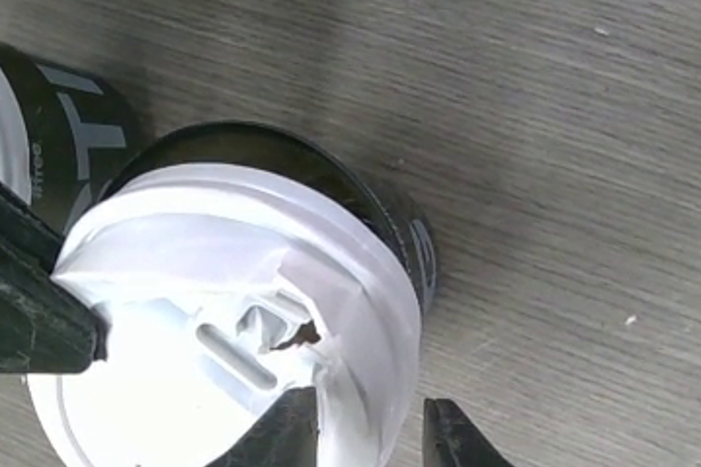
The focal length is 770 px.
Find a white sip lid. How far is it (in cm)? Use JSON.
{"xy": [241, 288], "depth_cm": 13.7}
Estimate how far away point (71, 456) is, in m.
0.17
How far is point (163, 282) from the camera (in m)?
0.14
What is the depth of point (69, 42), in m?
0.29
